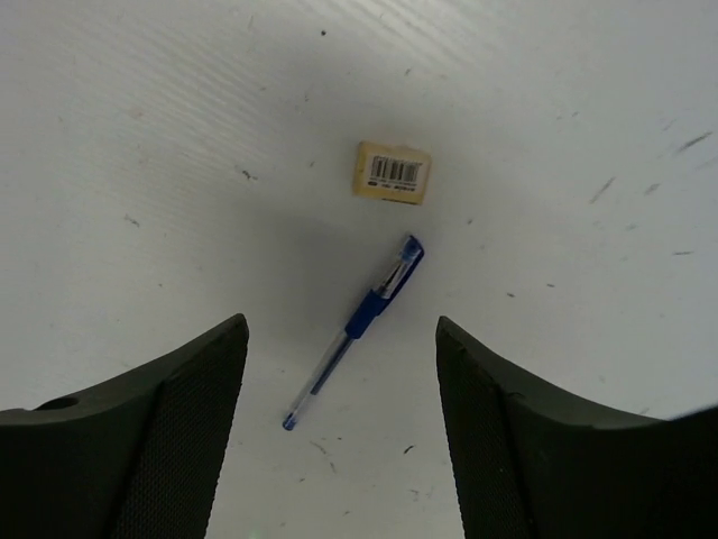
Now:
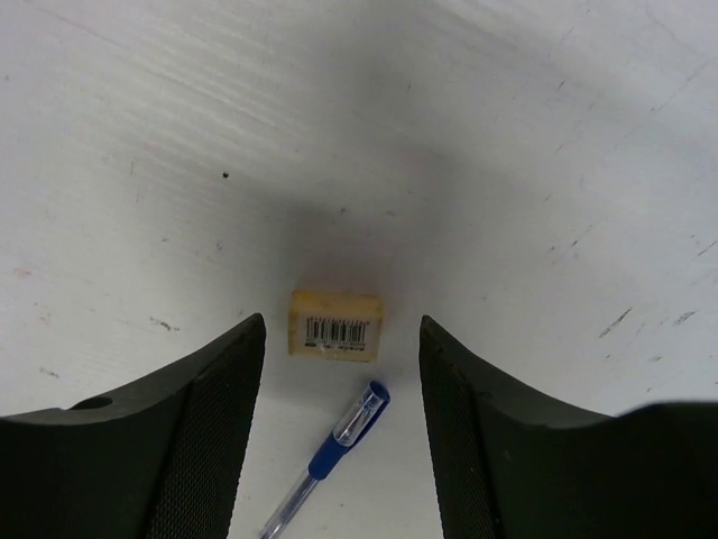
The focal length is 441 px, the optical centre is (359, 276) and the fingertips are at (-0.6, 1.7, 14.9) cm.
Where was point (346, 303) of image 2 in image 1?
[403, 151]
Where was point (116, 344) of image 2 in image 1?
[199, 191]
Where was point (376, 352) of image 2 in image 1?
[423, 195]
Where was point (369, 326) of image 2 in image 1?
[422, 167]
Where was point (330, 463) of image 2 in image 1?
[367, 320]
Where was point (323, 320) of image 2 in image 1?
[386, 159]
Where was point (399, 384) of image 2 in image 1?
[435, 240]
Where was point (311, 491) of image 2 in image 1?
[345, 352]
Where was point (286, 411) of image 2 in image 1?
[335, 264]
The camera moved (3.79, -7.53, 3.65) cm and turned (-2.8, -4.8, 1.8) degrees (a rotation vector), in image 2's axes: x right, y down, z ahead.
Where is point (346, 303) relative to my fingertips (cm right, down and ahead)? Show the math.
Same point in image 1: (403, 151)
Lens distortion: small
Without the rotation = (403, 151) rotated by (2.8, 4.8, -1.8) degrees = (437, 124)
Shift in y = 124 − 303 = -179 px
Pixels from centre = 124 − 276 = -152 px
Depth = (focal length × move down − pixels from centre × move ahead) ÷ shift = (441 × (-7.53) − (-152) × 3.65) ÷ (-179) = (-3320.73 − (-554.8)) ÷ (-179) = -2765.93 ÷ (-179) = 15.5 cm
Right of the camera = (x − centre x) × depth ÷ focal length = (346 − 359) × 15.5 ÷ 441 = -0.5 cm
Down from the camera = (y − centre y) × depth ÷ focal length = (303 − 276) × 15.5 ÷ 441 = 0.9 cm
From the fingertips = (right, down, depth) − fingertips = (-0.5, 0.9, 15.5) − (-0.6, 1.7, 14.9) = (0.1, -0.8, 0.6) cm
Between the fingers? maybe
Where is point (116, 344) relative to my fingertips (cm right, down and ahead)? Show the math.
Same point in image 1: (199, 191)
Lens distortion: small
Without the rotation = (199, 191) rotated by (2.8, 4.8, -1.8) degrees = (235, 175)
Shift in y = 175 − 344 = -169 px
Pixels from centre = 175 − 276 = -101 px
Depth = (focal length × move down − pixels from centre × move ahead) ÷ shift = (441 × (-7.53) − (-101) × 3.65) ÷ (-169) = (-3320.73 − (-368.65)) ÷ (-169) = -2952.08 ÷ (-169) = 17.5 cm
Right of the camera ≈ -9.8 cm
Down from the camera ≈ 2.7 cm
From the fingertips = (right, down, depth) − fingertips = (-9.8, 2.7, 17.5) − (-0.6, 1.7, 14.9) = (-9.2, 1.0, 2.6) cm
Between the fingers? no
